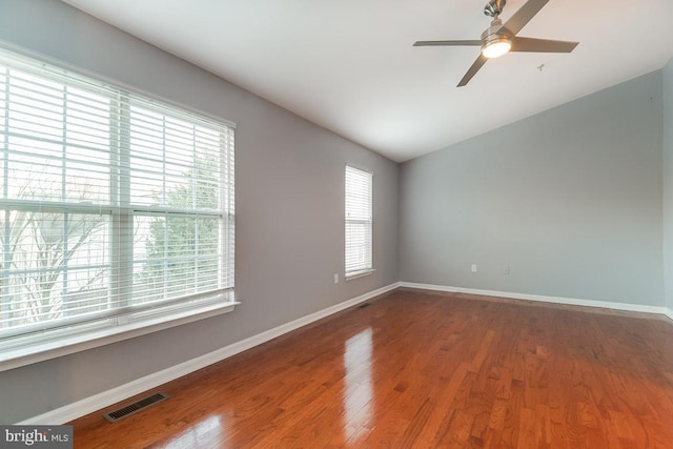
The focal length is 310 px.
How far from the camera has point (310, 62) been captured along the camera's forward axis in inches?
101

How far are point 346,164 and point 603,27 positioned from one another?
2949mm

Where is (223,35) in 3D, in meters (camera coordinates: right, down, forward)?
(-0.78, -1.30, 2.13)

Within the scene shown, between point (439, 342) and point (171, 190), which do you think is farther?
point (439, 342)

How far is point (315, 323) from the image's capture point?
3.68 meters

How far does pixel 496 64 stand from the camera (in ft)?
10.2

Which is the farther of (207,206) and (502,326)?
(502,326)

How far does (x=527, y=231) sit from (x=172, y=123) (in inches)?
197

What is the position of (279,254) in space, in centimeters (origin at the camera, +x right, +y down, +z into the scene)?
(-60, 32, 325)

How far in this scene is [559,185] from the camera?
4656 millimetres

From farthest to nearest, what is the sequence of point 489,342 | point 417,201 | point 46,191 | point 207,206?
point 417,201 → point 489,342 → point 207,206 → point 46,191

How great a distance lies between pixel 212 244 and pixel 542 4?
8.93 feet

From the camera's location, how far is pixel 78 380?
1817 millimetres

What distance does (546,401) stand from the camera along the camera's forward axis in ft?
6.63

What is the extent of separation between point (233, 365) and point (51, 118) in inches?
81.7

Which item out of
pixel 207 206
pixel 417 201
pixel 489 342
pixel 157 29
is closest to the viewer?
pixel 157 29

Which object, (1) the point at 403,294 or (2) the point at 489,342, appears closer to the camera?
(2) the point at 489,342

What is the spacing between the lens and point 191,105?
2.43 meters

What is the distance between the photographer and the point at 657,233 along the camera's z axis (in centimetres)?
414

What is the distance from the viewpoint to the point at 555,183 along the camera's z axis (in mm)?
4680

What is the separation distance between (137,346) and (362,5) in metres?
2.71

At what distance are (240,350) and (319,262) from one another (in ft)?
4.64

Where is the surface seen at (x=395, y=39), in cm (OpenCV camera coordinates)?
(47, -145, 243)
